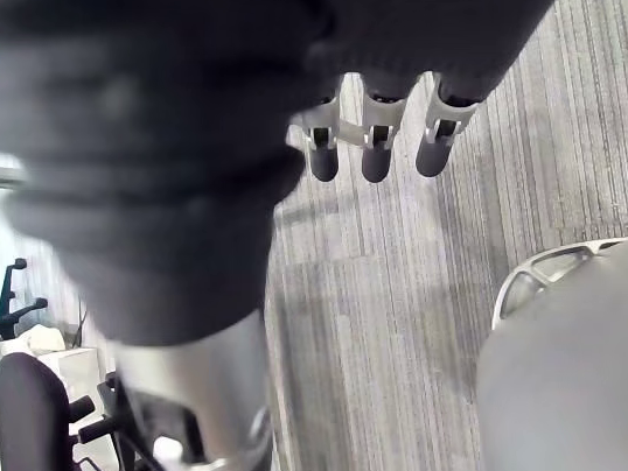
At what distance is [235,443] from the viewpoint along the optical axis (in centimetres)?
8.5

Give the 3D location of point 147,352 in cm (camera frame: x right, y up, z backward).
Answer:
(-3.5, -2.5, -7.4)

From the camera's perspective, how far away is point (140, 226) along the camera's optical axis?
0.193ft

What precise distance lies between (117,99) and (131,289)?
0.034 meters

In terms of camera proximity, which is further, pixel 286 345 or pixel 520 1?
pixel 286 345

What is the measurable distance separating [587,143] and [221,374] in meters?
0.594

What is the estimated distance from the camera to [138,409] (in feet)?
0.271

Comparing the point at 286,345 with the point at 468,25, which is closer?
the point at 468,25

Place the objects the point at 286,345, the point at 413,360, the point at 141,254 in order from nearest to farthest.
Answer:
the point at 141,254, the point at 413,360, the point at 286,345

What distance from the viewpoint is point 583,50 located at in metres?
0.489

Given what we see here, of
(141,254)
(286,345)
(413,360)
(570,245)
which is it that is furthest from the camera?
(286,345)

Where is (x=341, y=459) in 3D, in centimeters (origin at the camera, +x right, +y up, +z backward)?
(5.7, -46.2, -71.8)

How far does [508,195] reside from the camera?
21.38 inches

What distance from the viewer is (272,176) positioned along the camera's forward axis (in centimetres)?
6.4

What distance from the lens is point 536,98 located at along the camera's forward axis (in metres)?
0.522

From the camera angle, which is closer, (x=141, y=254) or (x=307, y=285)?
(x=141, y=254)

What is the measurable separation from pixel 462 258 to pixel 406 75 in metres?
0.553

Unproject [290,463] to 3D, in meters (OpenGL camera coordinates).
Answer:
(-0.054, -0.521, -0.799)

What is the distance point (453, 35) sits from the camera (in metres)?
0.069

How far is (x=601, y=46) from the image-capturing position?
0.477 m

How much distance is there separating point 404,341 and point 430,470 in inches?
8.89

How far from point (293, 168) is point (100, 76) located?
3.2cm
